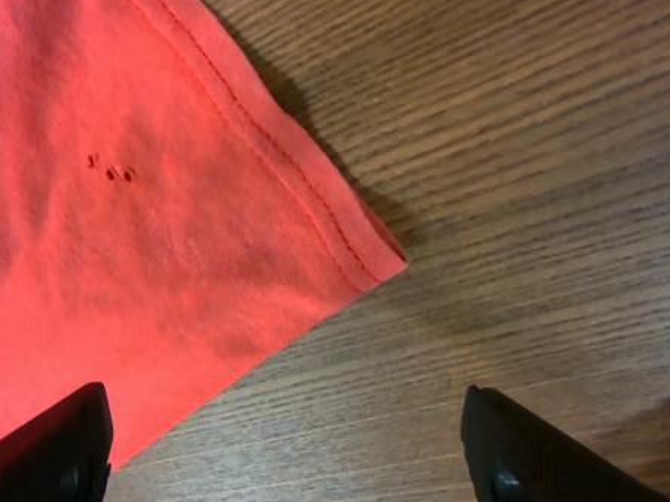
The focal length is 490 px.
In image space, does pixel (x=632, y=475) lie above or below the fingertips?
below
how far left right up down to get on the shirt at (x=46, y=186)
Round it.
left: 8 cm, up: 2 cm
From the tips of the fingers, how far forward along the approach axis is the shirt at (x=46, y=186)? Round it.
8 cm
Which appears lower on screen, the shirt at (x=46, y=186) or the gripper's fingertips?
the gripper's fingertips
